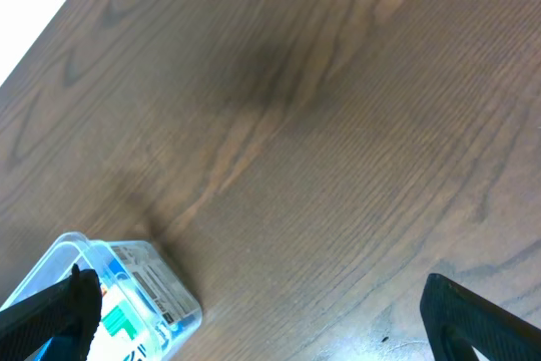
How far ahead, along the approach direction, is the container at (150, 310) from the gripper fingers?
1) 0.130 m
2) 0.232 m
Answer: 1
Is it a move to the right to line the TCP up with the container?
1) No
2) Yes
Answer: 1
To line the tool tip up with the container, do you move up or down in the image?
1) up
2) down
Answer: 2
